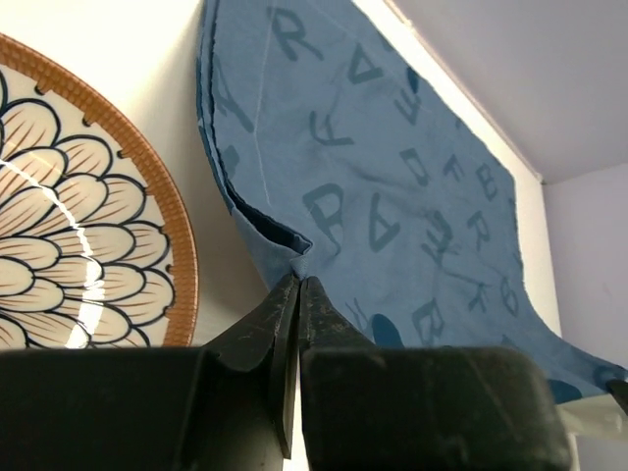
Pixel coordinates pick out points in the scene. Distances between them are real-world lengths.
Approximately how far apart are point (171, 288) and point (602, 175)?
0.923 meters

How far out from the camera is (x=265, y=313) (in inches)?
4.05

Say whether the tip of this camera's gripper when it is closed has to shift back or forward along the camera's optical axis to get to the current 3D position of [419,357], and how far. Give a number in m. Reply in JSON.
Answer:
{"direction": "back", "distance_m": 0.116}

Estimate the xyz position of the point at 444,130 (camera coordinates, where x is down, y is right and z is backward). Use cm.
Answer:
(-14.9, 17.2, -51.2)

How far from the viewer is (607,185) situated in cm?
78.6

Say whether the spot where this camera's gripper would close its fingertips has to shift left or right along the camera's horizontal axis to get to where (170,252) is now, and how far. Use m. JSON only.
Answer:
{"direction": "left", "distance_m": 0.068}

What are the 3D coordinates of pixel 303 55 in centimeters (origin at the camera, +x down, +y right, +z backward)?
(-16.3, -1.1, -33.4)

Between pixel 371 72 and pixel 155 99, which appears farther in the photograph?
pixel 371 72

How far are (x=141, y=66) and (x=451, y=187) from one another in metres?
0.387

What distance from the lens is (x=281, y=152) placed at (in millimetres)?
294

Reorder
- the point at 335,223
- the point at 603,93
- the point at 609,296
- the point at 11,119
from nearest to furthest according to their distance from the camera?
the point at 11,119
the point at 335,223
the point at 603,93
the point at 609,296

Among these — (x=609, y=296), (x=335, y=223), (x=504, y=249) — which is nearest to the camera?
(x=335, y=223)

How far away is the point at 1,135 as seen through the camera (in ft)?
0.544

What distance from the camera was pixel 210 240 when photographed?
23.7cm

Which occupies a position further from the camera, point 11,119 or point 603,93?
point 603,93

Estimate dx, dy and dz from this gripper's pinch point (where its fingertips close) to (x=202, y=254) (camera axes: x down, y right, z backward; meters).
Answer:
(-0.008, -0.063, -0.081)

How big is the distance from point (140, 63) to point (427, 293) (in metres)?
0.322

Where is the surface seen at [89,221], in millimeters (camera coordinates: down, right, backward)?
(-10, -110, -185)

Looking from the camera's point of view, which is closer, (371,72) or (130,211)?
(130,211)

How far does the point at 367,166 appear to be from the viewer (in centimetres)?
36.7

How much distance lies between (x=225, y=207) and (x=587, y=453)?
0.791 metres

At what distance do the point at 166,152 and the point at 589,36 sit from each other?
611 millimetres

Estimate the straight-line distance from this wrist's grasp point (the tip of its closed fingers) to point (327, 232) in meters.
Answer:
0.164

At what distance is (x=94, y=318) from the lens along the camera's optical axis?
0.180 meters

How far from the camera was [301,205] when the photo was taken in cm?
29.7

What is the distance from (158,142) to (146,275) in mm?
84

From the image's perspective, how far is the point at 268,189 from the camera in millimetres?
275
